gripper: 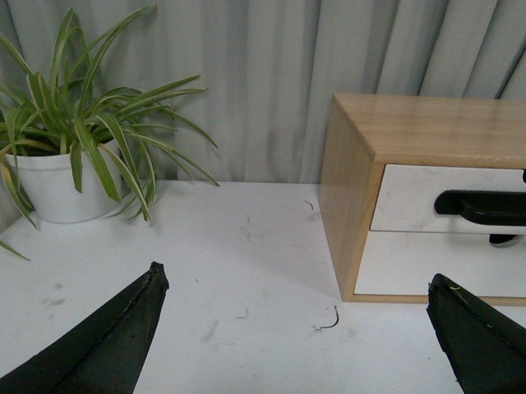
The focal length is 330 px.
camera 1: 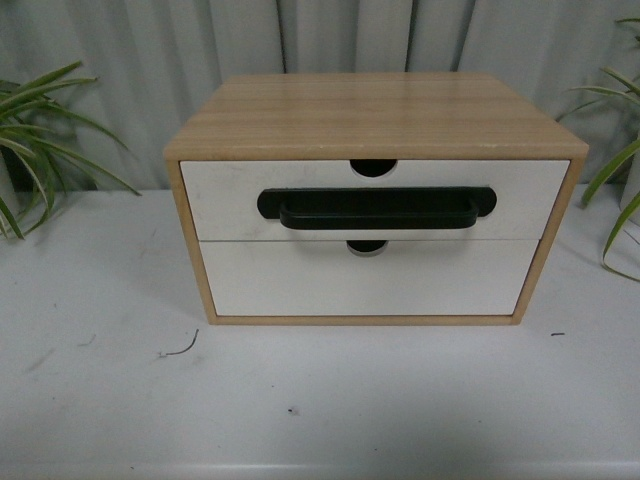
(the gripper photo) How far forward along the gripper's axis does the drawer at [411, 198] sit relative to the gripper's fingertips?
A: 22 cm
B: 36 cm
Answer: A
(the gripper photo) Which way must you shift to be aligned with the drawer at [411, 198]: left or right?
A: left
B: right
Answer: B
